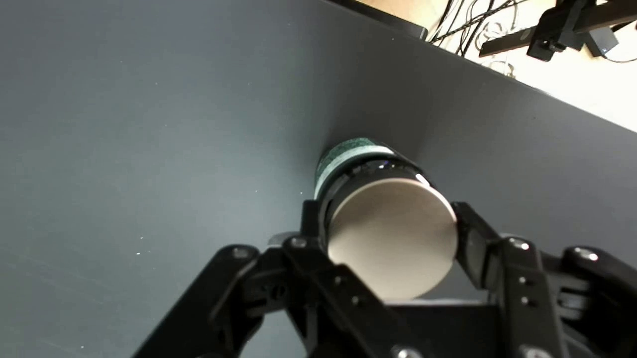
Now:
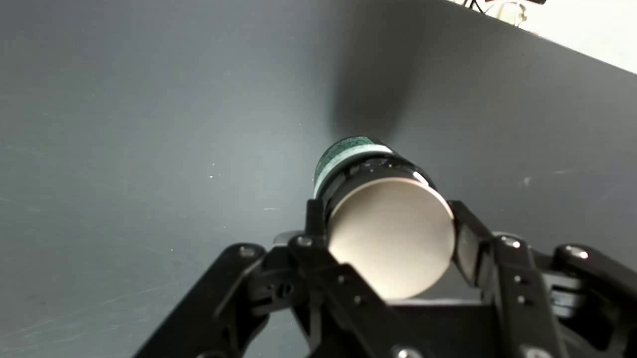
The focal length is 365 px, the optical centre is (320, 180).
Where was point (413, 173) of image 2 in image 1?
moved
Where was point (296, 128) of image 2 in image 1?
[252, 196]
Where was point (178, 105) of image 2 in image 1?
[99, 161]
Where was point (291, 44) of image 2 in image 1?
[247, 93]
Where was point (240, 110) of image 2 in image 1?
[180, 170]
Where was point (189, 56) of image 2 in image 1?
[117, 101]
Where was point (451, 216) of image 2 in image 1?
on the gripper
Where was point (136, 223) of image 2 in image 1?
[37, 310]
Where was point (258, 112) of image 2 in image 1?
[202, 174]
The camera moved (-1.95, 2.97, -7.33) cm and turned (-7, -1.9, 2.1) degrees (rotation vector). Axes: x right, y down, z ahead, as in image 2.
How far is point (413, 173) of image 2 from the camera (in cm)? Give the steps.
Match in image 1: it moved, so can't triangulate
Depth ≈ 16.8 cm
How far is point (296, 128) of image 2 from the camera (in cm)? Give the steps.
Match in image 1: (252, 196)
Lens distortion: small
Corrected for the turn = (252, 196) rotated by (7, 1.9, -2.1) degrees = (264, 154)
Disparity in x = 264 - 296 = -32 px
Pixels from centre = 264 - 320 = -56 px
Depth = (focal length * move right - pixels from centre * move ahead) / disparity = (365 * (-1.95) - (-56) * (-7.33)) / (-32) = (-711.75 - 410.48) / (-32) = -1122.23 / (-32) = 35.1 cm
